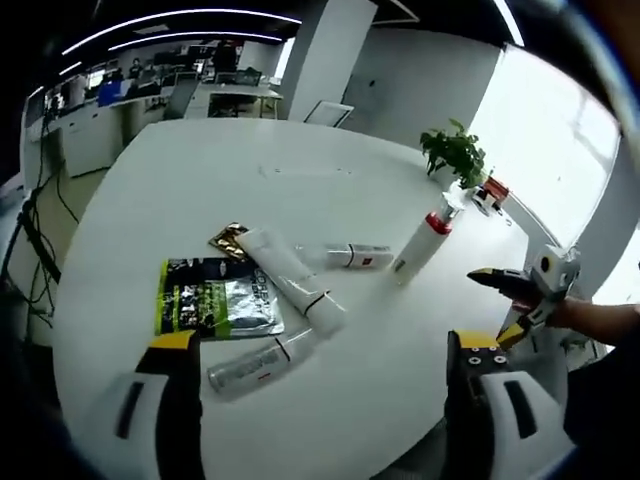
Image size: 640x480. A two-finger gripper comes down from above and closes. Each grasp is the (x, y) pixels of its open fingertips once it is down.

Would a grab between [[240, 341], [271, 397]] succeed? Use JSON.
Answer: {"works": true}

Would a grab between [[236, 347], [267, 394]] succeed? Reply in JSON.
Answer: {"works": true}

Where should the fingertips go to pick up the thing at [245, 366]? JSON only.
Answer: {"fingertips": [[244, 349], [268, 388]]}

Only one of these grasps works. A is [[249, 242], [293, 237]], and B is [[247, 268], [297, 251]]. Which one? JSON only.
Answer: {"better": "B", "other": "finger_hits_object"}

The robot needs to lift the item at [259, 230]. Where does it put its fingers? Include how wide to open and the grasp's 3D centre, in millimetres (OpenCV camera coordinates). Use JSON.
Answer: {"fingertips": [[264, 285], [303, 261]], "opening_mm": 73, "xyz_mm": [-54, 47, 286]}

